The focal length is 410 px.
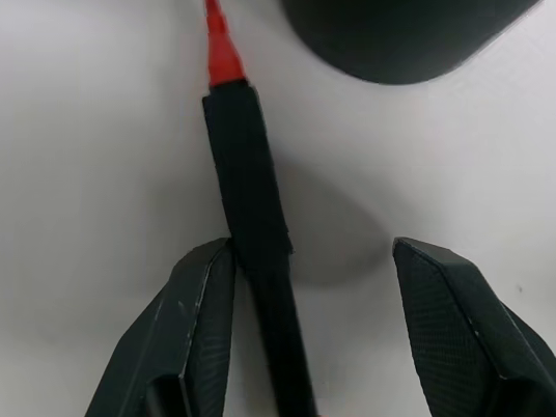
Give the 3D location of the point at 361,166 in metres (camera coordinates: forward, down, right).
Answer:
(0.110, -0.011, 0.022)

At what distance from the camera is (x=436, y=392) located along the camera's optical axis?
0.255 ft

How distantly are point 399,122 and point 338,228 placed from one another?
0.114ft

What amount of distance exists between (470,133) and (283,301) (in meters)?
0.070

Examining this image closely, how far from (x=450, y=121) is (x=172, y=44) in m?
0.078

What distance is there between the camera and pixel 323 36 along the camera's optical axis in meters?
0.106

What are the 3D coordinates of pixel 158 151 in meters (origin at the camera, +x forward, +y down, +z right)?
(0.104, -0.014, -0.030)

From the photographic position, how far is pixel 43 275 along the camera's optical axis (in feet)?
0.325

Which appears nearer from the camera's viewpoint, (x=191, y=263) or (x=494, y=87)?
(x=191, y=263)

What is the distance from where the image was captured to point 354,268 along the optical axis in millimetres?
105

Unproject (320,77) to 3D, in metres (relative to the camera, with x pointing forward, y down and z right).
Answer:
(0.113, -0.036, 0.011)

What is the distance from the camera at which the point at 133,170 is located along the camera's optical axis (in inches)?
4.05

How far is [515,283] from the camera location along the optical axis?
10.9 cm

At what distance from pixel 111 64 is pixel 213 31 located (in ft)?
0.090

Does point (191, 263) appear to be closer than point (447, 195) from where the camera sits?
Yes

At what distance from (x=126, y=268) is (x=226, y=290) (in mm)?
25

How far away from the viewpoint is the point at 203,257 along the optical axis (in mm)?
90

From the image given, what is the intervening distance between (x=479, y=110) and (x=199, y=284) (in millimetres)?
92

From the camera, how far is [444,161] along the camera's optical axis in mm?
113

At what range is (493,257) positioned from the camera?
110 mm
